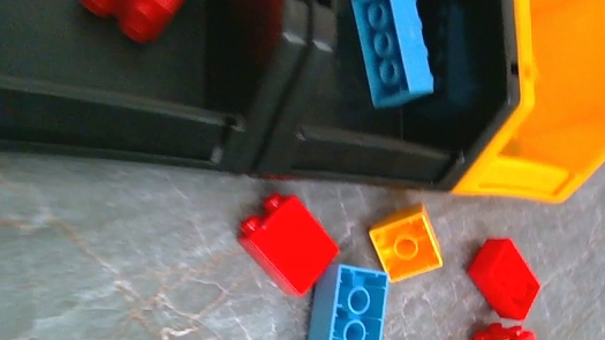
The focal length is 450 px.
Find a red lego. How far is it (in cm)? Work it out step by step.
Location: (287, 241)
Opposite edges: (265, 217), (320, 276)
Size in the image = √((320 - 265)² + (276 - 217)²) = 81 px
Actual size ≈ 4.0 cm
Depth = focal length · actual size / size in the image = 450 · 4.0 / 81 = 22.2 cm
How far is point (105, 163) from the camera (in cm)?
18.3
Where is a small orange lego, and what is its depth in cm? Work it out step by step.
Location: (405, 241)
Opposite edges: (377, 254), (434, 233)
Size in the image = √((434 - 377)² + (254 - 233)²) = 61 px
Actual size ≈ 3.4 cm
Depth = focal length · actual size / size in the image = 450 · 3.4 / 61 = 25.1 cm
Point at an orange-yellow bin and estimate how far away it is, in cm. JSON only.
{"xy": [568, 122], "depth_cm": 32.4}
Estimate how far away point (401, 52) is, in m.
0.241
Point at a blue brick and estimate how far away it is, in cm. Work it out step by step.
Location: (348, 310)
Opposite edges: (308, 331), (382, 339)
Size in the image = √((382 - 308)² + (339 - 331)²) = 74 px
Actual size ≈ 3.7 cm
Depth = focal length · actual size / size in the image = 450 · 3.7 / 74 = 22.5 cm
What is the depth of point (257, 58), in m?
0.163
